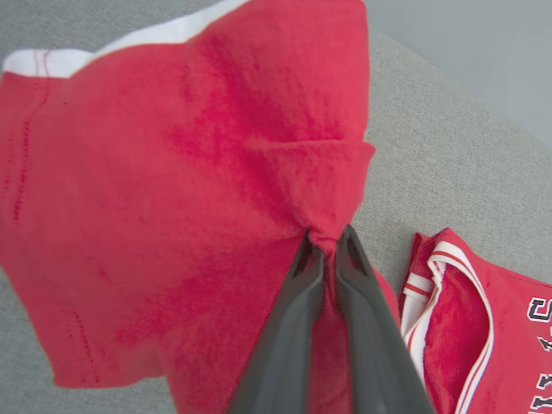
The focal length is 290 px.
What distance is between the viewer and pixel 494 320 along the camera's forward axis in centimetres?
19.6

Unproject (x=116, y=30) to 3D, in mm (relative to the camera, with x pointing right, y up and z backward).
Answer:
(-105, 117, -205)

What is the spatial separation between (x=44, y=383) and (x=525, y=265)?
396mm

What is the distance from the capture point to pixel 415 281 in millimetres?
198

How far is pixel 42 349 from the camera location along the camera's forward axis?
171 mm

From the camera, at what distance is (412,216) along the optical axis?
0.237m

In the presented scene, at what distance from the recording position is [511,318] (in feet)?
0.665

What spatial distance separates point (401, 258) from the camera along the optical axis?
0.749ft

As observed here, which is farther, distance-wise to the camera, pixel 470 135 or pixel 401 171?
pixel 470 135

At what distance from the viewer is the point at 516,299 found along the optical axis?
21.4 centimetres

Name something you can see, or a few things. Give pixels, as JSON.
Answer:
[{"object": "red garment", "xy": [145, 174]}]

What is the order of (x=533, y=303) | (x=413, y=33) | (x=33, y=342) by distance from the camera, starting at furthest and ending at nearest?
1. (x=413, y=33)
2. (x=533, y=303)
3. (x=33, y=342)

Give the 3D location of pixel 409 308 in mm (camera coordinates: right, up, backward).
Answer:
(97, -74, -202)

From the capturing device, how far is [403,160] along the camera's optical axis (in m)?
0.246

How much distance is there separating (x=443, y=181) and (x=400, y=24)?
1.370ft

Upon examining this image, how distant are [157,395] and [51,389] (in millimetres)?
55

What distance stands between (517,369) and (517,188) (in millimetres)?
184
